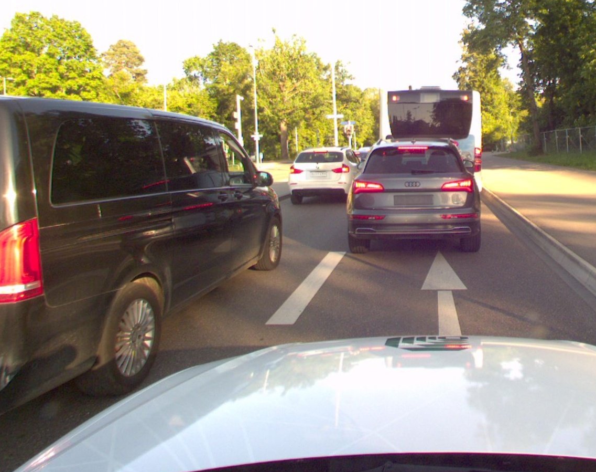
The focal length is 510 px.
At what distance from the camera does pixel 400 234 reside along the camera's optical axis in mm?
6715

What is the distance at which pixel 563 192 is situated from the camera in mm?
11772

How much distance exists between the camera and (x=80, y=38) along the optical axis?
73895 mm

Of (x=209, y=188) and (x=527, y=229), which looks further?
(x=527, y=229)

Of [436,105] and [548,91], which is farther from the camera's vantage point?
[548,91]

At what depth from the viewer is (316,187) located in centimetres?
1338

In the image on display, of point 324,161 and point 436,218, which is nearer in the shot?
point 436,218

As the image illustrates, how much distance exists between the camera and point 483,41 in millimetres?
34219

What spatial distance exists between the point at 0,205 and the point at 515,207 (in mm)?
9305

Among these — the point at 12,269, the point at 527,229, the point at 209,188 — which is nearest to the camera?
the point at 12,269

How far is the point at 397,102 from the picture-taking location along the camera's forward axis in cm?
1191

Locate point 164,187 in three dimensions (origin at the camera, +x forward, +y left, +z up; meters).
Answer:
(4.10, 0.93, 0.38)

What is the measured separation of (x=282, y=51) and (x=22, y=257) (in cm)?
6563

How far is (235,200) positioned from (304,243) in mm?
3072

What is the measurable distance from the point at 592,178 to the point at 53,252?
16241mm

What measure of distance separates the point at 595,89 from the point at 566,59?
5.60 m

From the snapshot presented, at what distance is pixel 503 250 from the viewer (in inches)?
272

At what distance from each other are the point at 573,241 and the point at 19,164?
6055 millimetres

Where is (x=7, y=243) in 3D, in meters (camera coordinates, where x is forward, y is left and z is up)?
(2.86, 1.31, 0.00)

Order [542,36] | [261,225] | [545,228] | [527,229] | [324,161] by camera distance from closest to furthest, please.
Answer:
[261,225], [545,228], [527,229], [324,161], [542,36]

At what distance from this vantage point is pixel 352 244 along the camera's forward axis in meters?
7.15

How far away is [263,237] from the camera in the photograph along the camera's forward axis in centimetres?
629

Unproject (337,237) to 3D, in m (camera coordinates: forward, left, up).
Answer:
(8.90, -0.75, -0.02)
